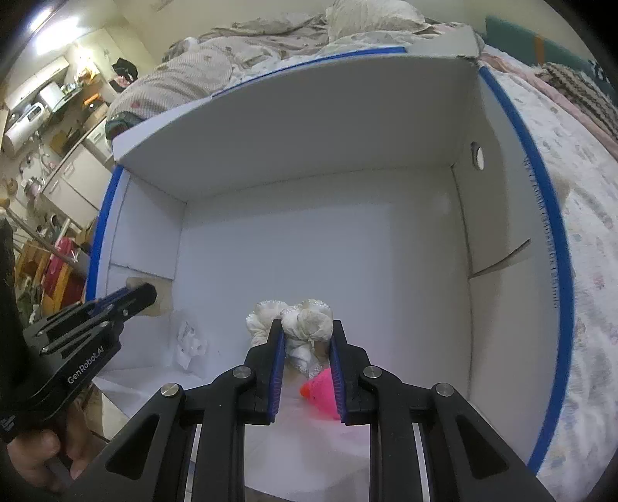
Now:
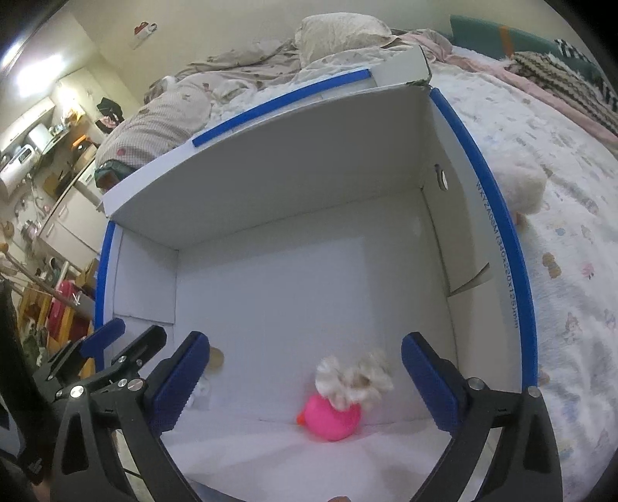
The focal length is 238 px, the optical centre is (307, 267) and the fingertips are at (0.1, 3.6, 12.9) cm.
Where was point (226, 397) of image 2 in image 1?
[223, 359]
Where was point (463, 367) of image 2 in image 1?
[478, 356]
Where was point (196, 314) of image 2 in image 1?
[198, 270]
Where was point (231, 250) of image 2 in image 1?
[244, 206]
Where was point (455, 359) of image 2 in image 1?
[469, 346]
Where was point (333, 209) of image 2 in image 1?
[358, 174]
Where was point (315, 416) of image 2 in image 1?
[322, 392]
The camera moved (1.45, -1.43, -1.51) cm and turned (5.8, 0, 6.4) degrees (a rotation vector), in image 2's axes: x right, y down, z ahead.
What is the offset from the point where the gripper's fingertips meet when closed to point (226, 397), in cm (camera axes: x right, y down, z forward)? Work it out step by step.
Same point in image 1: (223, 359)
Lens distortion: too large to triangulate
Depth by eye ≈ 22.1 cm
Right of the camera ≈ -8.9 cm
Down from the camera ≈ 14.1 cm
From the fingertips = (right, down, depth) − fingertips = (-8.9, 14.1, 22.1) − (0.1, 3.6, 12.9) = (-9.0, 10.5, 9.2) cm
Between the fingers? no
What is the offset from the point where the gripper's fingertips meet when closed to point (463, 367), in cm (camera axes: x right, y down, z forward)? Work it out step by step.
Same point in image 1: (478, 356)
Lens distortion: too large to triangulate
Depth by eye ≈ 14.8 cm
Right of the camera ≈ 12.5 cm
Down from the camera ≈ 8.0 cm
From the fingertips = (right, down, depth) − fingertips = (12.5, 8.0, 14.8) − (0.1, 3.6, 12.9) = (12.4, 4.4, 1.9) cm
Between the fingers? no
